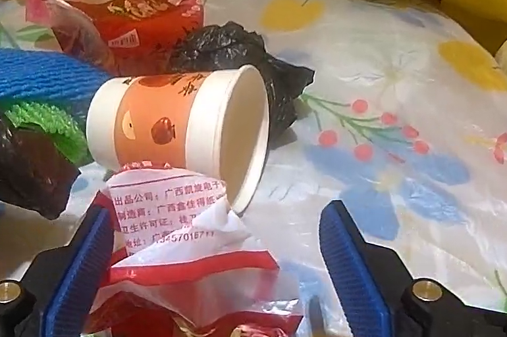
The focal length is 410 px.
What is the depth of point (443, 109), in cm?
26.8
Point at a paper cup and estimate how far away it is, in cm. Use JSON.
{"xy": [203, 123], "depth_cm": 17.4}
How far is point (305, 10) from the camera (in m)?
0.385
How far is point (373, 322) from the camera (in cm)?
7.0
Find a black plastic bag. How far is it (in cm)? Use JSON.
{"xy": [218, 46], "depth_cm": 24.8}
